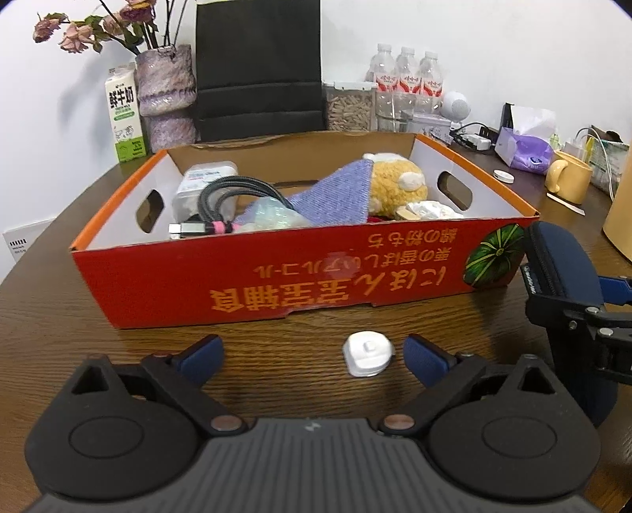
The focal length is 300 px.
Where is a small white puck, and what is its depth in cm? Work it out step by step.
Pixel: (368, 352)
Edges: (344, 358), (393, 348)
Size in pixels = √((393 − 344)² + (358 − 348)²) = 50 px
Real size ≈ 2.9 cm
Depth = focal length × real size ÷ size in pixels = 300 × 2.9 ÷ 50 = 17.4 cm
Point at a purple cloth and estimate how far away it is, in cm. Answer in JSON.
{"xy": [336, 193], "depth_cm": 24.8}
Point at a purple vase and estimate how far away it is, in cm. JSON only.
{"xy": [166, 94], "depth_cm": 46.7}
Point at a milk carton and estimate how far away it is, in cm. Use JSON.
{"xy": [125, 118], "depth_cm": 49.7}
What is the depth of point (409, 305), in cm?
20.2
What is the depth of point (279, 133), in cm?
55.6
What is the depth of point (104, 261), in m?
0.137
